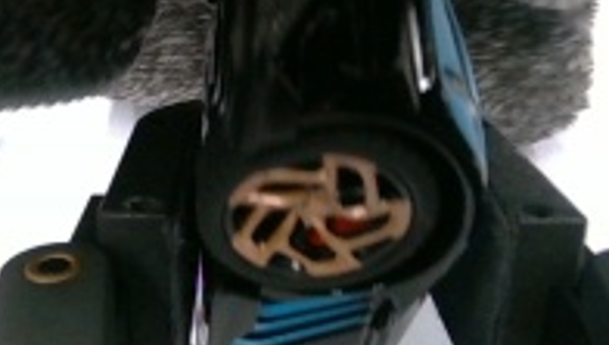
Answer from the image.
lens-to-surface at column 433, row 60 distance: 0.067 m
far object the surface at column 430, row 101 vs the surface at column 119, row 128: The surface at column 119, row 128
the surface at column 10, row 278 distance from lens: 0.065 m
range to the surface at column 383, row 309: 0.081 m
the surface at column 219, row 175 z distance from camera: 0.068 m
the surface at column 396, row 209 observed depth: 0.072 m
